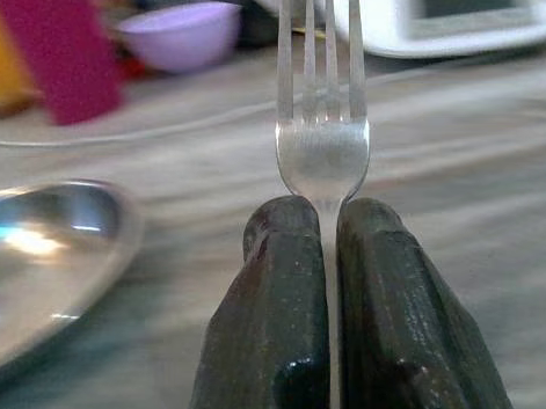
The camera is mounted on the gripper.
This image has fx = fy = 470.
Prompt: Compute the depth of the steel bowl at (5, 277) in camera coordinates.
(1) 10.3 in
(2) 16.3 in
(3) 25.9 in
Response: (1)

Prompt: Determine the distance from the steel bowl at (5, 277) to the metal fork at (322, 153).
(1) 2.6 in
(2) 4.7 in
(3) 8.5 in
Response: (3)

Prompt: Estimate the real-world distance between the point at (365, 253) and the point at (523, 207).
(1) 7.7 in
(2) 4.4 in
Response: (1)

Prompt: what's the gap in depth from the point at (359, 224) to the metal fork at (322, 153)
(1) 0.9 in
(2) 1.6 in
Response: (2)

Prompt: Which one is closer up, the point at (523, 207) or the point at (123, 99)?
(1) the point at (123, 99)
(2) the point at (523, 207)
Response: (2)

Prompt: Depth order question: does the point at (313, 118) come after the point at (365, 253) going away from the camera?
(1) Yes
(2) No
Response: (1)

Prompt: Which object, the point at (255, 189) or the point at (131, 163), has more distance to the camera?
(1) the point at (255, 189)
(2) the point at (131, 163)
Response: (2)

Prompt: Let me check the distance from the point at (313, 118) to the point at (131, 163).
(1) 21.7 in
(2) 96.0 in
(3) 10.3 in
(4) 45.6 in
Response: (3)

